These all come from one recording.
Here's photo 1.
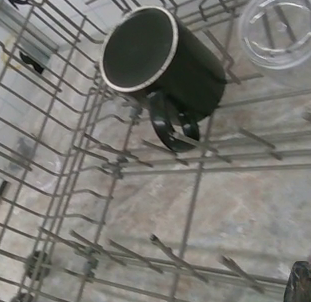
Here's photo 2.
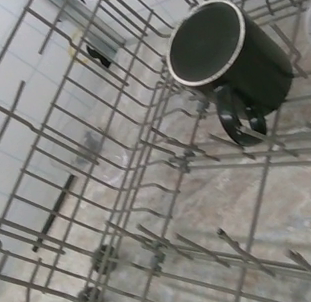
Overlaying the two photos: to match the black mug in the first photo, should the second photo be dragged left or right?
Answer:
left
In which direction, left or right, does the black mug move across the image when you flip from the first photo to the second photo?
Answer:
right
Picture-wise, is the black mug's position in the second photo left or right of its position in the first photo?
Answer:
right
